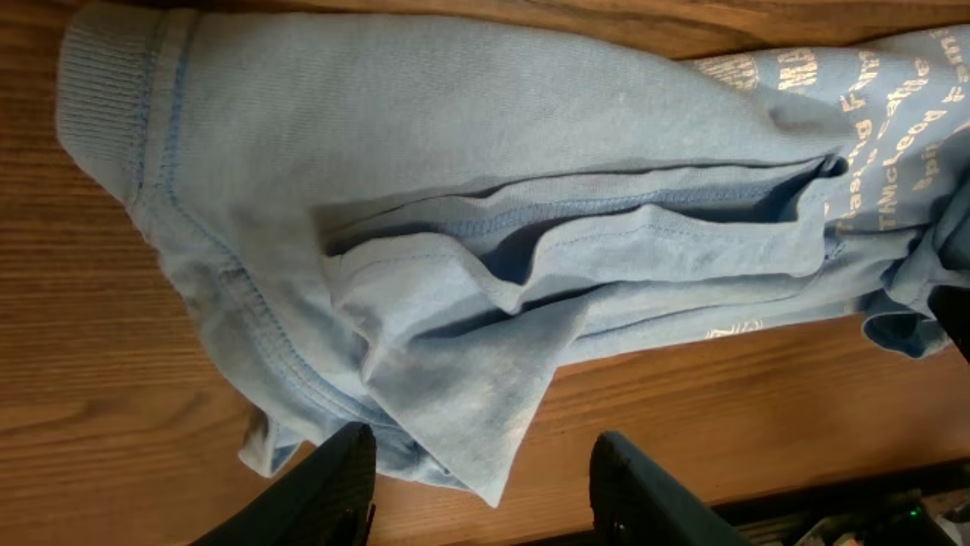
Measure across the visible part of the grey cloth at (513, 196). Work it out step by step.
Physical size ≈ 15.6 cm
Endpoints: (506, 481), (518, 28)
Apparent size = sqrt((518 - 506)^2 + (481 - 28)^2) = 453 px
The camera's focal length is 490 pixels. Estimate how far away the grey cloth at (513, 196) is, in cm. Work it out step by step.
Distance from the camera = focal length * physical size / apparent size = 490 * 15.6 / 453 = 16.9 cm
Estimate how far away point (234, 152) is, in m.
0.131
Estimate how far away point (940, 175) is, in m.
0.212
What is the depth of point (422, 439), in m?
0.174
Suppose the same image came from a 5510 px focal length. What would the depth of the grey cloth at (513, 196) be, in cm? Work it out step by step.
Distance from the camera = focal length * physical size / apparent size = 5510 * 15.6 / 453 = 189.7 cm
